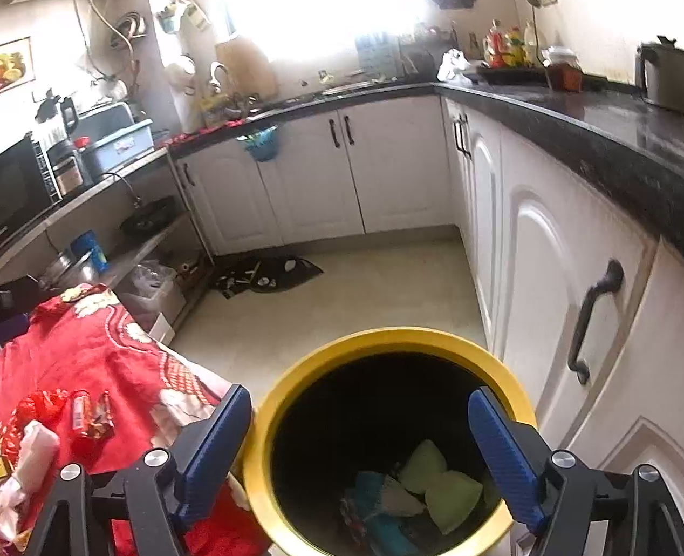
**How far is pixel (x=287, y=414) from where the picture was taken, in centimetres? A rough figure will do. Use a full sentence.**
Pixel (x=287, y=414) appears at a camera distance of 33cm.

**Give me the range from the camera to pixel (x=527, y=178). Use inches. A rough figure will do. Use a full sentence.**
Looking through the camera, pixel (x=527, y=178) is about 14in away.

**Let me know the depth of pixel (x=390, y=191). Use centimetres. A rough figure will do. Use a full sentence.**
The distance between the lens and pixel (x=390, y=191) is 140cm.

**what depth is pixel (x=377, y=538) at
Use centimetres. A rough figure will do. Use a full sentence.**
Measured from the camera, pixel (x=377, y=538) is 35cm away.

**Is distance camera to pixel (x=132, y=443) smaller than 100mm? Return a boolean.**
false

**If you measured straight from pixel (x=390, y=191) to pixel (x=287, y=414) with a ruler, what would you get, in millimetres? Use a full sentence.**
Between pixel (x=390, y=191) and pixel (x=287, y=414), the distance is 1218mm.

